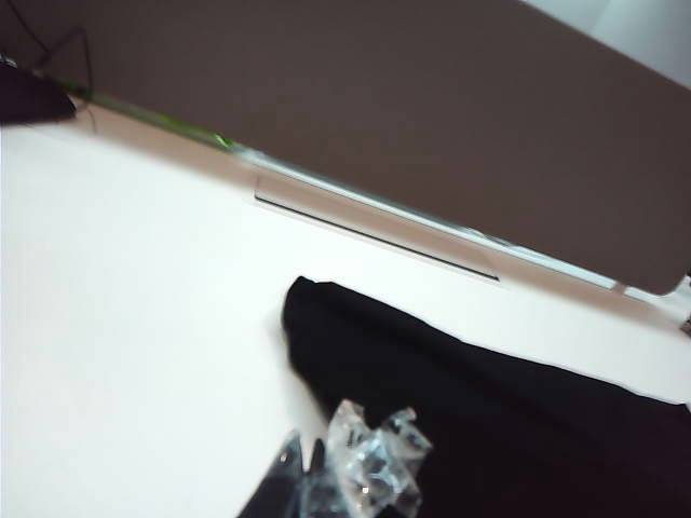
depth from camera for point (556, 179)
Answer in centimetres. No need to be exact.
78 cm
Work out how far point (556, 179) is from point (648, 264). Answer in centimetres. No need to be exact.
27 cm
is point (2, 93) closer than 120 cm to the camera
yep
